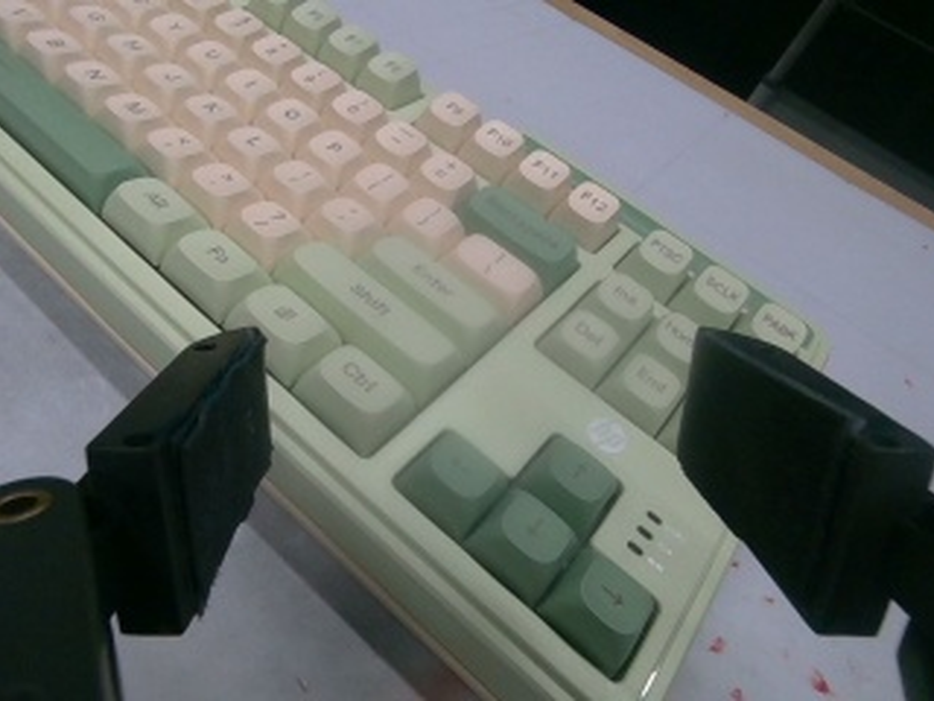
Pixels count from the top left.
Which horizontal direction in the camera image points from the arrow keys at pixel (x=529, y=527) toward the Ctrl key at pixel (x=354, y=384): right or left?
left
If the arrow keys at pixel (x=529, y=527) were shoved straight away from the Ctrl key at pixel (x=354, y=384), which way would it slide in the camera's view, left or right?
right
